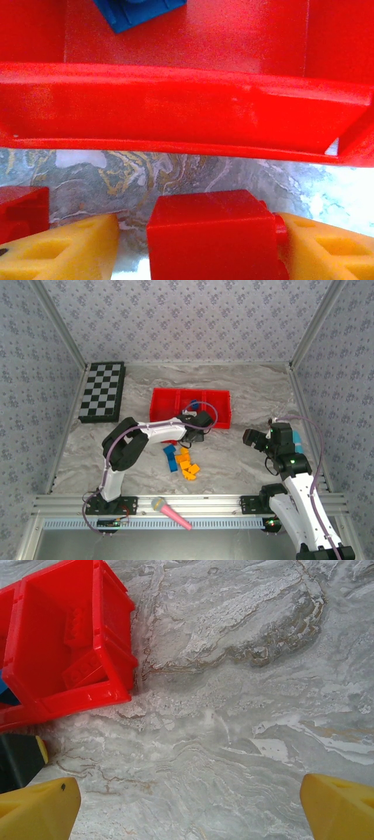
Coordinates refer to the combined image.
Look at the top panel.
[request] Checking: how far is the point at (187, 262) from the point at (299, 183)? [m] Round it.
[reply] Close to 0.06m.
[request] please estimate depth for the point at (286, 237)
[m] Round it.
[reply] I'd estimate 0.08m.
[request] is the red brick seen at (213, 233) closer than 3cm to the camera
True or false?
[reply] False.
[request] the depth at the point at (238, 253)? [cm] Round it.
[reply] The point at (238, 253) sits about 7cm away.
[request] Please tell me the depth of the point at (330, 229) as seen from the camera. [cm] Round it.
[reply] About 7cm.
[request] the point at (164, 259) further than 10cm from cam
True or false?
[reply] False.
